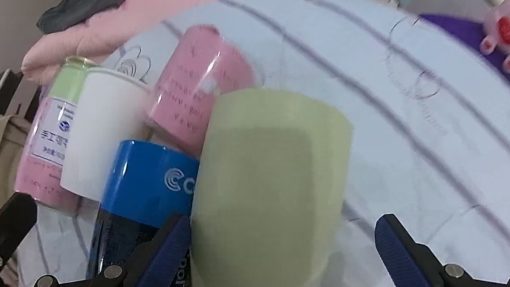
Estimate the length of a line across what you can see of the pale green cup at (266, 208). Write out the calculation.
Actual size ≈ 7.1 cm
Endpoints: (193, 195), (340, 222)
Size in pixels = sqrt((340 - 193)^2 + (222 - 195)^2) = 149 px
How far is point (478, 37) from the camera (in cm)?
37.8
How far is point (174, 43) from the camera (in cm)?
24.8
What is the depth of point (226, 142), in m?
0.114
